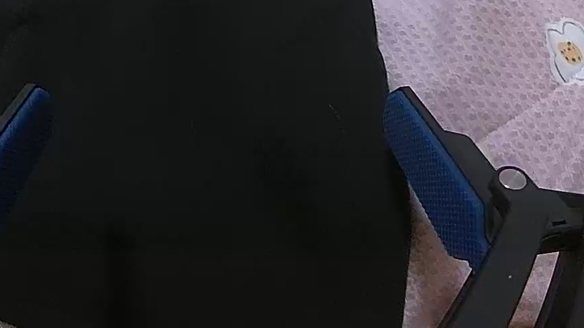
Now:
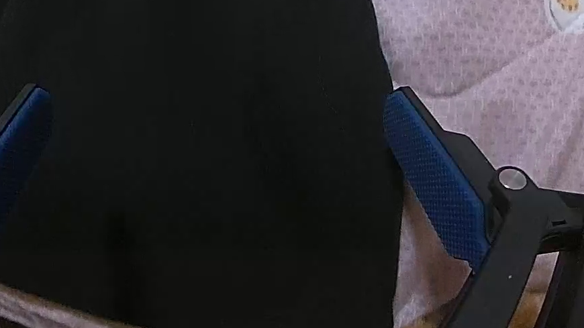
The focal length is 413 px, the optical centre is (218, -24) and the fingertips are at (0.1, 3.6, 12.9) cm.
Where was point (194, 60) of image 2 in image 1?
[203, 110]
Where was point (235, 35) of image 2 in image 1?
[245, 87]
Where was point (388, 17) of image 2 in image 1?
[398, 72]
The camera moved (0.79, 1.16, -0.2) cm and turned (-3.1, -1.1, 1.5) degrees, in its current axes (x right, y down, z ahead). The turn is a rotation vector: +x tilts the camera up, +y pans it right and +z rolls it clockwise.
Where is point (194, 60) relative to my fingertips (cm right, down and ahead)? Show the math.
Same point in image 1: (203, 110)
Lens distortion: too large to triangulate
Depth by eye ≈ 15.6 cm
Right of the camera = (x - centre x) × depth / focal length = (194 - 218) × 15.6 / 413 = -0.9 cm
Down from the camera = (y - centre y) × depth / focal length = (60 - (-24)) × 15.6 / 413 = 3.2 cm
From the fingertips = (right, down, depth) - fingertips = (-0.9, 3.2, 15.6) - (0.1, 3.6, 12.9) = (-1.0, -0.4, 2.7) cm
Between the fingers? no
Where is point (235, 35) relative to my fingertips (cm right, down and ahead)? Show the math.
Same point in image 1: (245, 87)
Lens distortion: too large to triangulate
Depth by eye ≈ 15.7 cm
Right of the camera = (x - centre x) × depth / focal length = (235 - 218) × 15.7 / 413 = 0.6 cm
Down from the camera = (y - centre y) × depth / focal length = (35 - (-24)) × 15.7 / 413 = 2.2 cm
From the fingertips = (right, down, depth) - fingertips = (0.6, 2.2, 15.7) - (0.1, 3.6, 12.9) = (0.5, -1.4, 2.8) cm
Between the fingers? no
